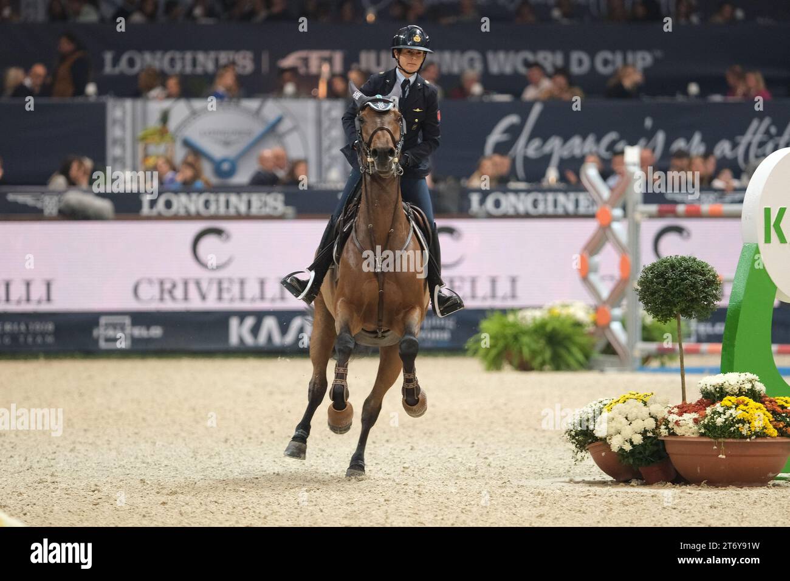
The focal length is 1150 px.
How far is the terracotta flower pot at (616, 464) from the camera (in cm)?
713.3
